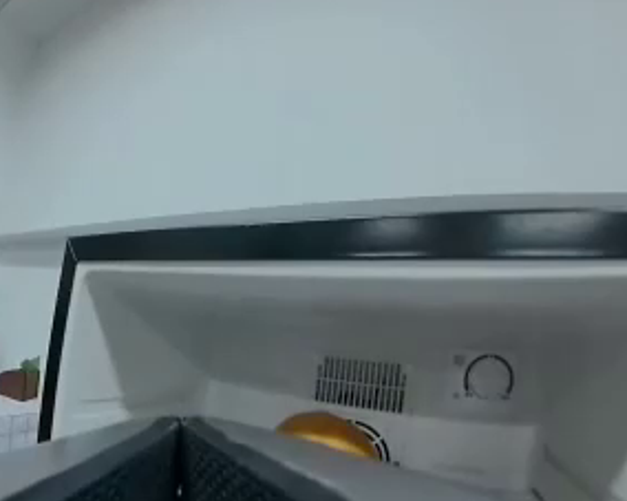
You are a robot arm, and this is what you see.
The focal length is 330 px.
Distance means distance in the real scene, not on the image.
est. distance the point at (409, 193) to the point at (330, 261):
67.5 centimetres
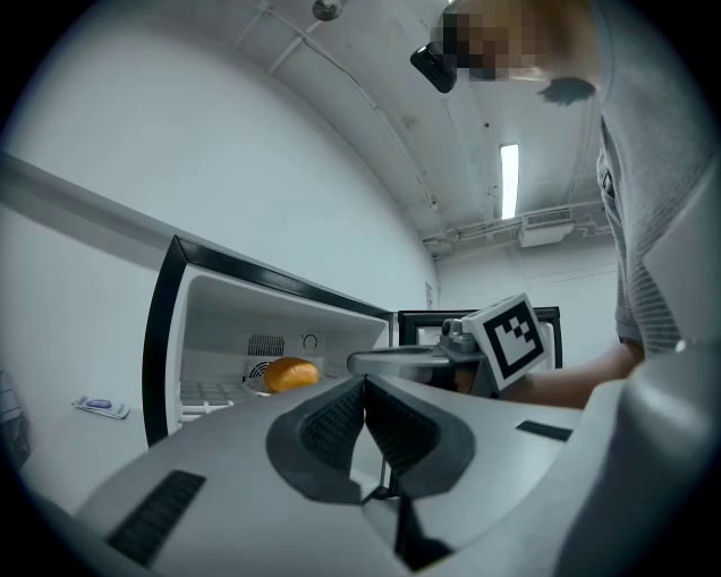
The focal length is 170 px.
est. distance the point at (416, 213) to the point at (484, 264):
171.4 centimetres
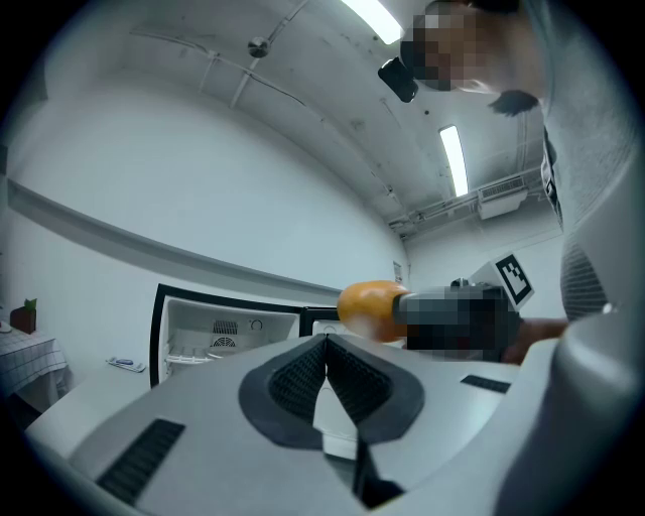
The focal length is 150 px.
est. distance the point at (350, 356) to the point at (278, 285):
117.8 centimetres
